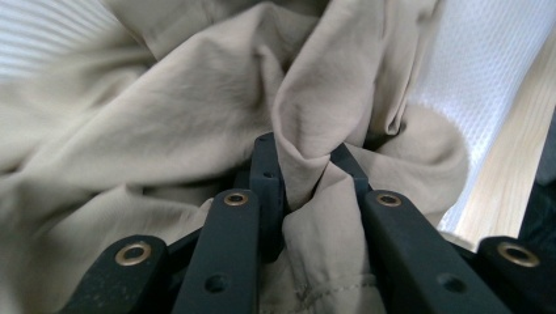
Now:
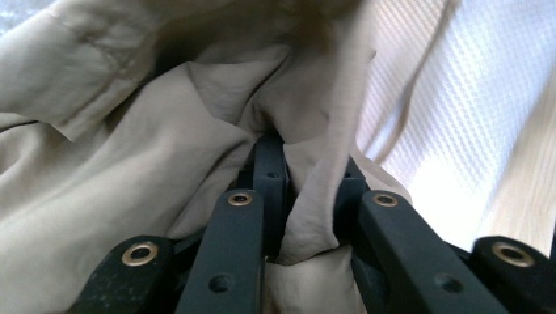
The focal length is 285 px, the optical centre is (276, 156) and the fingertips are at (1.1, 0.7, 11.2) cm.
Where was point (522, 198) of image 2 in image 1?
[513, 138]
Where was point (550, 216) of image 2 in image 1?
[535, 154]
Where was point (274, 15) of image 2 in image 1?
out of view
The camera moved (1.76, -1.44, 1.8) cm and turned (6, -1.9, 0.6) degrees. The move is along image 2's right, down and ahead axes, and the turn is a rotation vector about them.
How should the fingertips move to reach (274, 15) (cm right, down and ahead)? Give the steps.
Same point in image 1: out of view, so can't triangulate
Estimated depth ≈ 9.1 cm
Right of the camera = (x − centre x) × depth ÷ focal length = (274 − 276) × 9.1 ÷ 285 = -0.1 cm
Down from the camera = (y − centre y) × depth ÷ focal length = (15 − 156) × 9.1 ÷ 285 = -4.5 cm
From the fingertips = (right, down, depth) − fingertips = (-0.1, -4.5, 9.1) − (1.1, 0.7, 11.2) = (-1.2, -5.2, -2.1) cm
Would closing now pinch that exact spot? no
